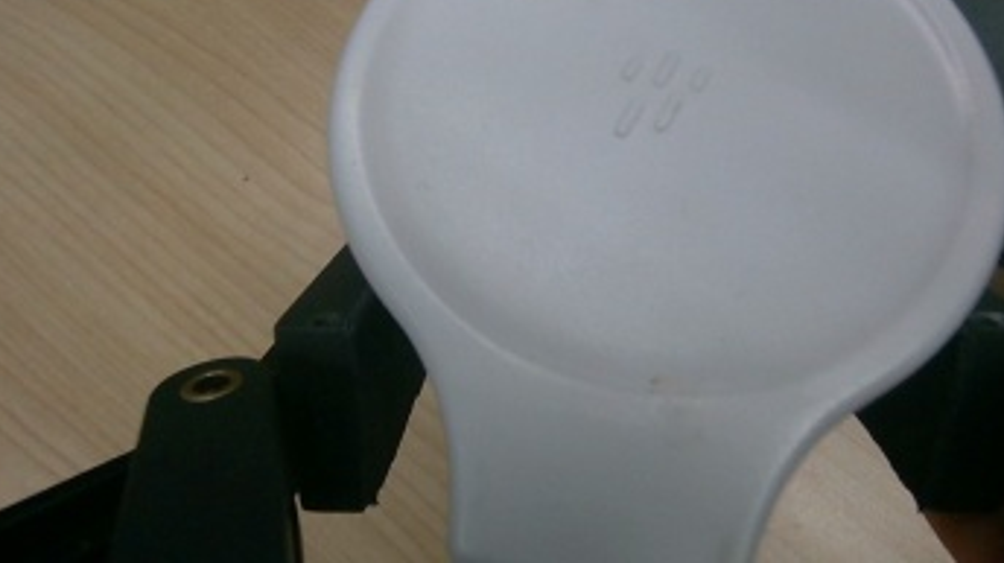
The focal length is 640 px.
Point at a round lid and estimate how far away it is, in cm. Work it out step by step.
Location: (669, 156)
Edges: (389, 305), (1003, 99)
Size in the image = √((1003 - 389)² + (305 - 99)²) = 648 px
Physical size ≈ 7.1 cm
Depth = focal length × physical size / size in the image = 640 × 7.1 / 648 = 7.0 cm
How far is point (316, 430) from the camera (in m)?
0.071
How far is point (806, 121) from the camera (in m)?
0.071
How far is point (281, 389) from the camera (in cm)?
6.9
